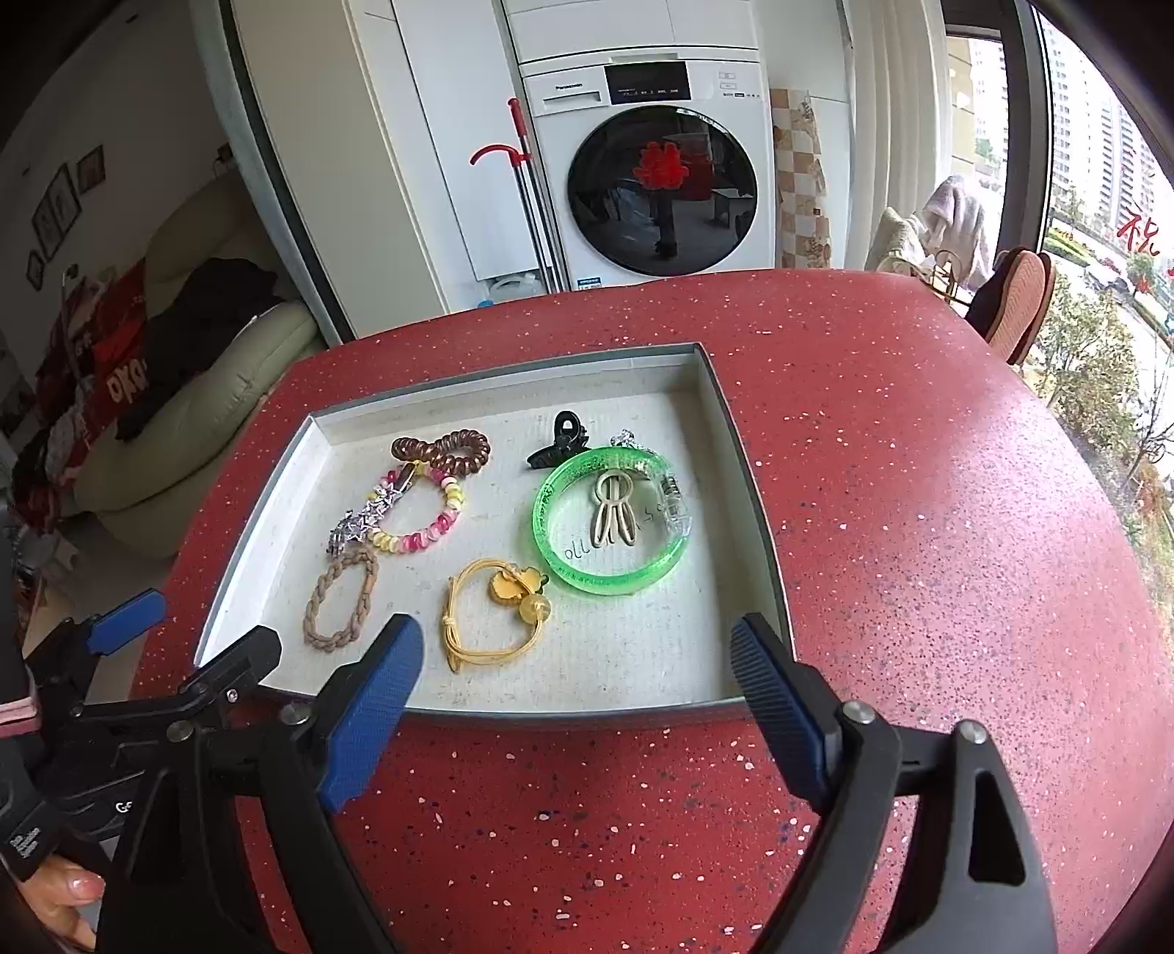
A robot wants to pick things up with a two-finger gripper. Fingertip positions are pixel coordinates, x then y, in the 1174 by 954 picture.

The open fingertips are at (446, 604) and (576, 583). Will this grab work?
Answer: No

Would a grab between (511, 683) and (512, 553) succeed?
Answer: Yes

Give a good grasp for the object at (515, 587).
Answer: [[438, 613], [569, 616]]

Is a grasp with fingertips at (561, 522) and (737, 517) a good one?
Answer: No

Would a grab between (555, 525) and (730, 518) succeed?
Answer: No

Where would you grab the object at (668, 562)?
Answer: [[521, 546], [701, 508]]

